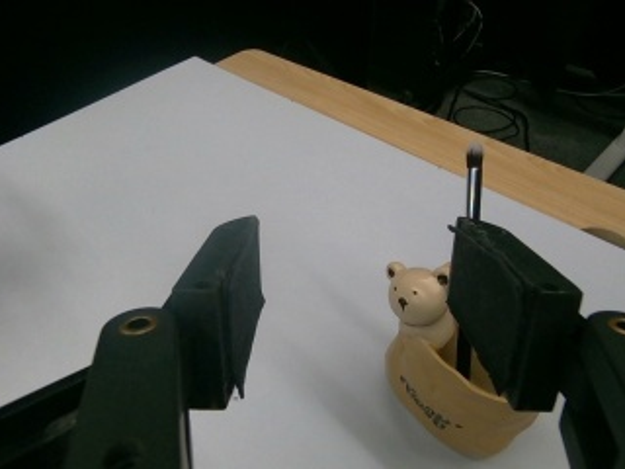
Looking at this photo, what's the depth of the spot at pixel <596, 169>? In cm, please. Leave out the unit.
138.0
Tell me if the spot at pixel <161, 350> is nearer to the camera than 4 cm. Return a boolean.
false
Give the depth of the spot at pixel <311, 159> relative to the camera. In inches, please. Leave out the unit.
16.6
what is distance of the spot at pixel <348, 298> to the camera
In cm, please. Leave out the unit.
30.7
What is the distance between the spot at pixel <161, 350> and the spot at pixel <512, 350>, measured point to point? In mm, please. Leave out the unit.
59
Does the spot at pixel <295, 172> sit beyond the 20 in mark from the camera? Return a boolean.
false
